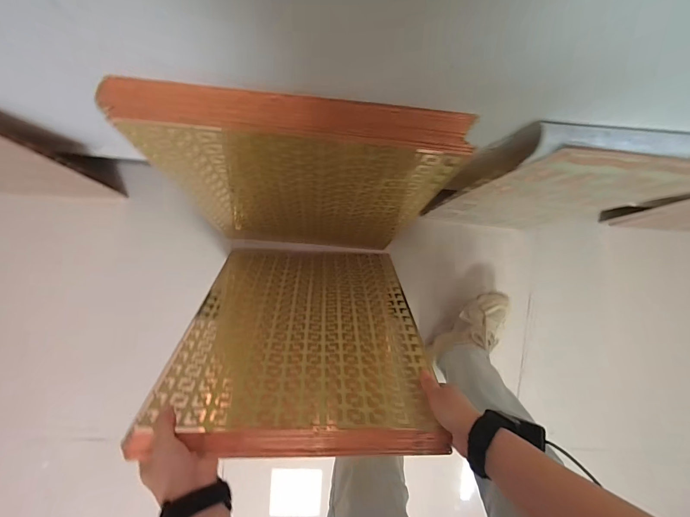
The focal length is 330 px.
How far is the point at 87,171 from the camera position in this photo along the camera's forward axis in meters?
0.716

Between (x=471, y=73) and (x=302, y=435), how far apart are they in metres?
0.815

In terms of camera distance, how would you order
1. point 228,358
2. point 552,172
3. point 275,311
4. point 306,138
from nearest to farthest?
1. point 306,138
2. point 552,172
3. point 228,358
4. point 275,311

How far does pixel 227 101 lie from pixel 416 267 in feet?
2.344

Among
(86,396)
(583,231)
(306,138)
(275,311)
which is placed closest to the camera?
(306,138)

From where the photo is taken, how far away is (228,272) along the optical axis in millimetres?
731

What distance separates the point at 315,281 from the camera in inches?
27.61

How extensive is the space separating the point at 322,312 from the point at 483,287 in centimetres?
49.9

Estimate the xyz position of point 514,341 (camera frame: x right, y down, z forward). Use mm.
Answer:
(488, 239, 949)

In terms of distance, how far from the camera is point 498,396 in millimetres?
611

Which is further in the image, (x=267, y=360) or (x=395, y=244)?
(x=395, y=244)

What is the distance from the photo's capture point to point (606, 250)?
0.928 metres

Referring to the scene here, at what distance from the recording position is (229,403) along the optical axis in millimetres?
431

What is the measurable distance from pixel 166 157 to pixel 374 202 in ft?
0.985

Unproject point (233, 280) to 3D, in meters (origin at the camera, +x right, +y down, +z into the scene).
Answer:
(-0.237, 0.046, 0.700)

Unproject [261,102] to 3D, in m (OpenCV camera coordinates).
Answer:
(-0.088, -0.165, 0.348)

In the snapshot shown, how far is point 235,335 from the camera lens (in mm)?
553

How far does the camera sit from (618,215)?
0.842 metres

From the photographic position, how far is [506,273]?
0.955m

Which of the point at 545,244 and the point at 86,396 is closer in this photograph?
the point at 545,244

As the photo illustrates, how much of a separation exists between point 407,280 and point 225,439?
0.671 meters

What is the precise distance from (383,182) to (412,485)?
115.6 centimetres

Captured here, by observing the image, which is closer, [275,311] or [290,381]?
[290,381]
